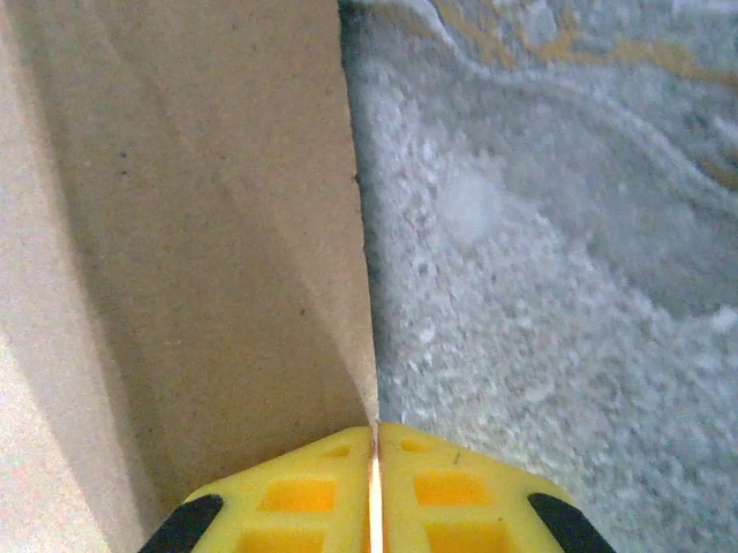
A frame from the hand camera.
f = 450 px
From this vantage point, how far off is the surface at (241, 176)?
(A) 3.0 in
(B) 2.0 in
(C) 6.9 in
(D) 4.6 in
A
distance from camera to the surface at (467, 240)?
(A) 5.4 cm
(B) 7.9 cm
B
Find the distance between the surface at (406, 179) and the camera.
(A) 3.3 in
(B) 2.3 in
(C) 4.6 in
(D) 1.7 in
A
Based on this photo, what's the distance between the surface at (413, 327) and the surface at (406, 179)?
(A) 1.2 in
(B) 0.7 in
A
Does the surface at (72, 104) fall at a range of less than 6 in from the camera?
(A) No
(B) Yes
B
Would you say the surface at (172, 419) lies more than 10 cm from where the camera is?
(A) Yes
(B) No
B
